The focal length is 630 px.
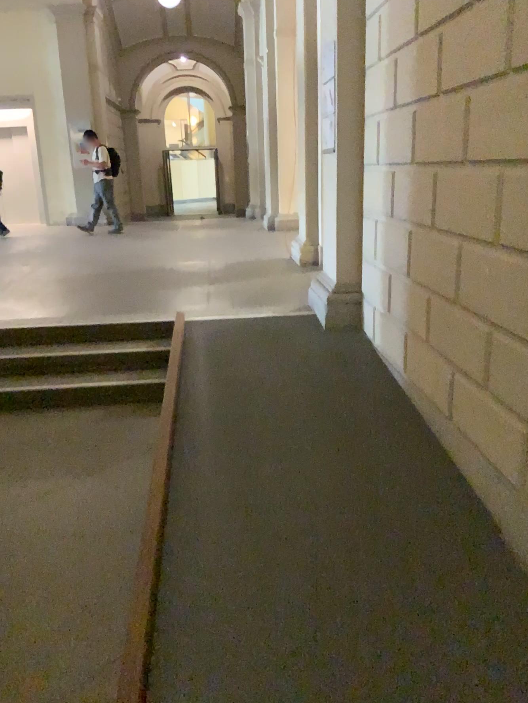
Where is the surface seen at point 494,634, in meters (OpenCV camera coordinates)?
(0.68, 0.83, 1.88)

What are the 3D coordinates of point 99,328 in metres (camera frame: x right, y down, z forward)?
(-1.21, -0.17, 4.63)

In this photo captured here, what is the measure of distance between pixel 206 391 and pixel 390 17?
7.32ft

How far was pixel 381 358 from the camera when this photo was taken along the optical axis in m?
3.81

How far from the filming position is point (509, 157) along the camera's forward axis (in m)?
2.09

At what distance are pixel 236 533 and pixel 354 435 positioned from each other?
2.92 feet

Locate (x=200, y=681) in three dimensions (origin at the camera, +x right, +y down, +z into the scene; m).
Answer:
(-0.18, 0.91, 1.75)

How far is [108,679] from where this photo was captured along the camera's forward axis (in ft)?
6.29

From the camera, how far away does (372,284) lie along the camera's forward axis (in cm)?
402

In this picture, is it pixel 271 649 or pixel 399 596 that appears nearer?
pixel 271 649

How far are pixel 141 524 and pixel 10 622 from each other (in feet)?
2.25

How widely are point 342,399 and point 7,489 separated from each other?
174 centimetres

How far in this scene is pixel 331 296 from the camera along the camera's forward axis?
4611mm

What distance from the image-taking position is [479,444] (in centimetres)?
245

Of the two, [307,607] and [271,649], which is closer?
[271,649]

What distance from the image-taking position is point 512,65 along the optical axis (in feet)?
6.68

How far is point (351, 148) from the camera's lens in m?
4.28

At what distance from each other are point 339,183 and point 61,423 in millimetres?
2496

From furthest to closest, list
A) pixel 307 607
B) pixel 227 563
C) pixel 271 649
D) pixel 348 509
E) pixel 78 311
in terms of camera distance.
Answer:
1. pixel 78 311
2. pixel 348 509
3. pixel 227 563
4. pixel 307 607
5. pixel 271 649

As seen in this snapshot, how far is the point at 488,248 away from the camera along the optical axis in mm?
2296

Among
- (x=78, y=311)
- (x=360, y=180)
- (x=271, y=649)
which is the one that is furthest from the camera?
(x=78, y=311)

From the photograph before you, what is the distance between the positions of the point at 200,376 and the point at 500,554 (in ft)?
6.48

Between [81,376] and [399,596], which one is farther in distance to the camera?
[81,376]
